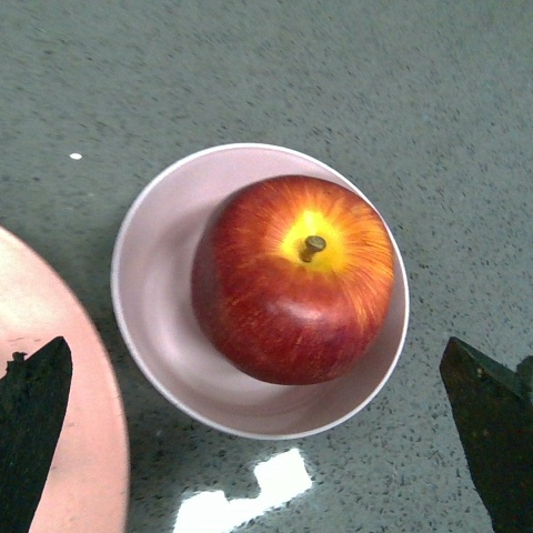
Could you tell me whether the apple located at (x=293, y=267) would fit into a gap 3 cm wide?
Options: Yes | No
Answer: No
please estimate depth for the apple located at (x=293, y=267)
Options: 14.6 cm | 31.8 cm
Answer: 14.6 cm
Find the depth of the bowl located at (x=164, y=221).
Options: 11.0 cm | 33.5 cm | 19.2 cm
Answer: 19.2 cm
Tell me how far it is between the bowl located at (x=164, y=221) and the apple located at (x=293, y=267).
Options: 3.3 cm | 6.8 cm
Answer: 6.8 cm
